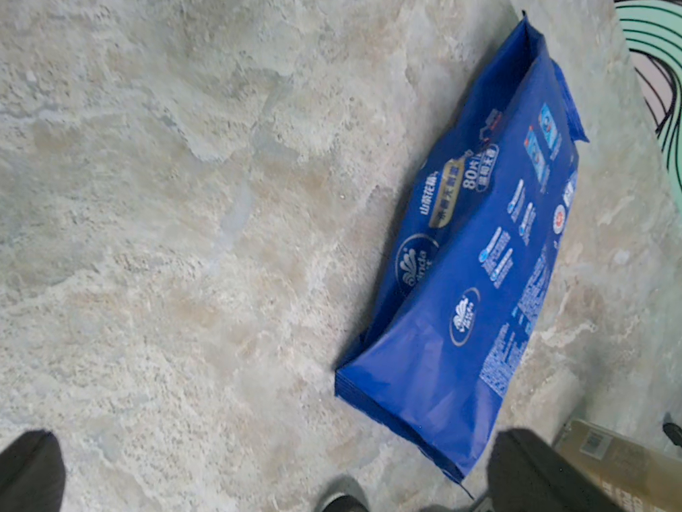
Operator: How far laterally do the gripper fingers have to travel to be aligned with the blue packet at pixel x=426, y=371? In meters, please. No need to be exact. Tell me briefly.
Robot: My estimate is 0.07 m to the right.
Operator: How far forward is the blue packet at pixel x=426, y=371, measured from the fingertips along where the gripper points? In meters, please. No need to be exact. Tell me briefly.
Robot: 0.10 m more.
